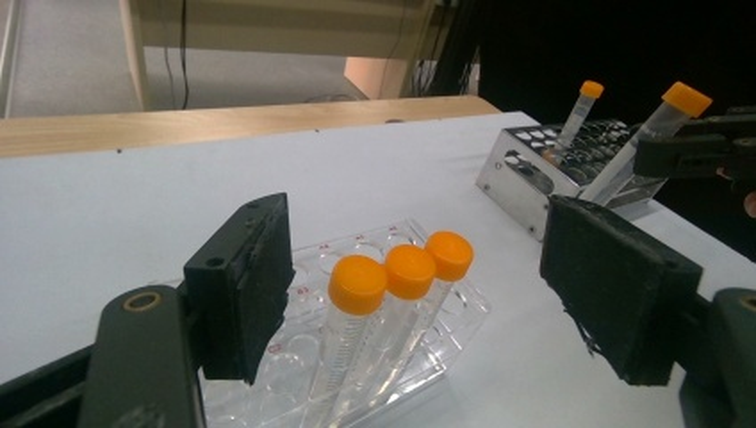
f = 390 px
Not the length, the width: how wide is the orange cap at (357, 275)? Maybe 1.9 centimeters.
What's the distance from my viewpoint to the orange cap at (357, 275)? Close to 14.1 centimeters.
